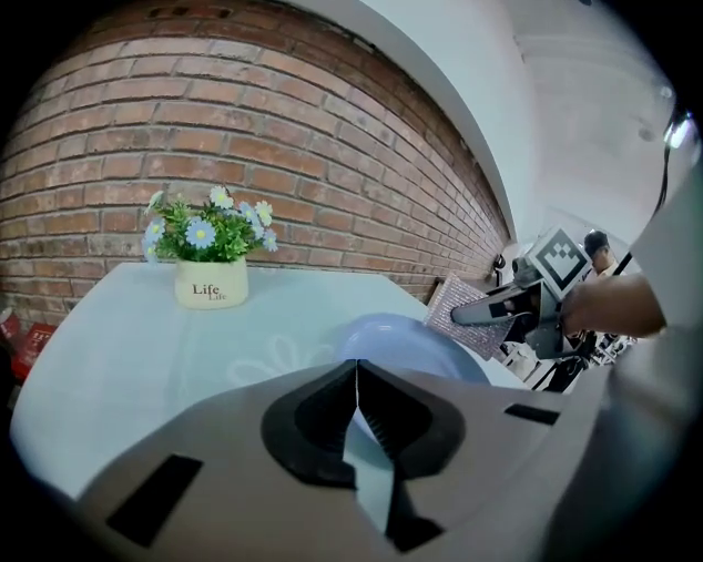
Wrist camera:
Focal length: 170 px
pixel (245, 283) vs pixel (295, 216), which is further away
pixel (295, 216)

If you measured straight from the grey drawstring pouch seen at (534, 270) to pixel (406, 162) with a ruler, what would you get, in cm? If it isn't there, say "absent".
absent

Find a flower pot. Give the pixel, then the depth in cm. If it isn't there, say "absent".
(212, 292), 20.6 cm

